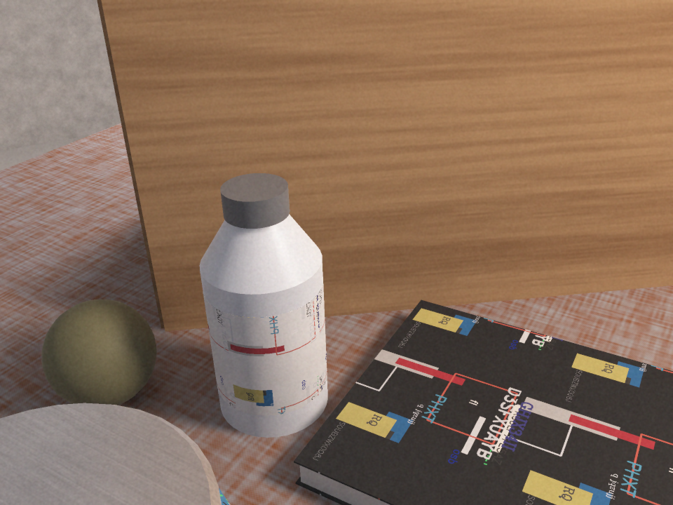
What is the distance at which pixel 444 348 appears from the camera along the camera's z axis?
367 millimetres

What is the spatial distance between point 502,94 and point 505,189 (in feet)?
0.189

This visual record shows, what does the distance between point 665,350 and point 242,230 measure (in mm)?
258

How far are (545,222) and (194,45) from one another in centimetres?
22.8

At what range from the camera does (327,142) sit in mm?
363

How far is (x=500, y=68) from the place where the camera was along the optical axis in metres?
0.354

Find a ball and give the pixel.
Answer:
(99, 353)

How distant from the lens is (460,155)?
37.6cm

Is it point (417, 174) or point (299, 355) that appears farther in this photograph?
point (417, 174)

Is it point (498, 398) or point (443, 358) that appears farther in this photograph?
point (443, 358)

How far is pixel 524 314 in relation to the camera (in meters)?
0.418

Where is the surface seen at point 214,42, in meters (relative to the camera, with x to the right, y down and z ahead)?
(-0.060, -0.104, 0.330)

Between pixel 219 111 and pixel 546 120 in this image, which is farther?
pixel 546 120

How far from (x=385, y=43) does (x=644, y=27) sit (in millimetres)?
138

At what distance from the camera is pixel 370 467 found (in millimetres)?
297

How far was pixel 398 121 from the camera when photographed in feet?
1.188

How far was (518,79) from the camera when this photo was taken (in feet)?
1.175

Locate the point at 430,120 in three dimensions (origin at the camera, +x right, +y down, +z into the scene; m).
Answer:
(0.051, -0.072, 0.364)
